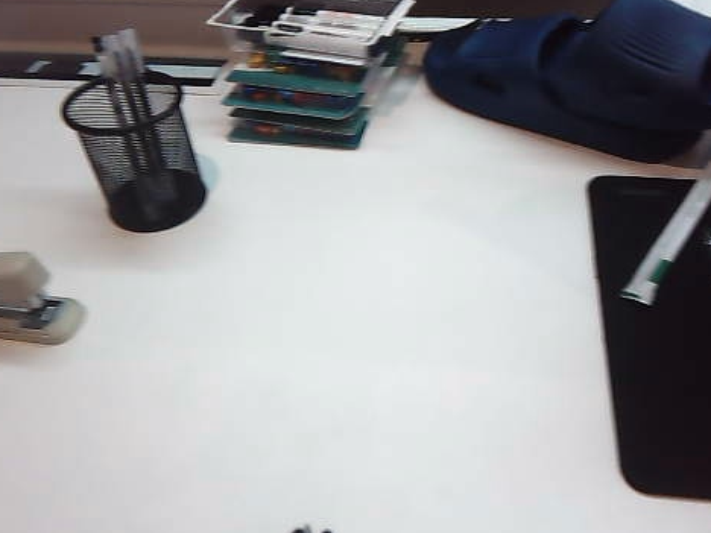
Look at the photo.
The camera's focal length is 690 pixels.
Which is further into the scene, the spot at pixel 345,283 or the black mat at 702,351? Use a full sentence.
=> Comparing the spot at pixel 345,283 with the black mat at 702,351, the object at greater depth is the spot at pixel 345,283.
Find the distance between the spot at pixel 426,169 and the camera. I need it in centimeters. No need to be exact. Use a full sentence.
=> The estimated depth of the spot at pixel 426,169 from the camera is 61 centimeters.
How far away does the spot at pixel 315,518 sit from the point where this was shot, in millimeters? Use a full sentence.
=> The spot at pixel 315,518 lies at roughly 382 millimeters from the camera.
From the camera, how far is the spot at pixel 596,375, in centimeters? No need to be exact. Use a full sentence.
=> The camera is separated from the spot at pixel 596,375 by 44 centimeters.
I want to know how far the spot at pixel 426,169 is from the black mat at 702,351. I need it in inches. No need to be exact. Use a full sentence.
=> The straight-line distance between the spot at pixel 426,169 and the black mat at 702,351 is 11 inches.
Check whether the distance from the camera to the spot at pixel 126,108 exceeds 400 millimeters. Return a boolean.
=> True
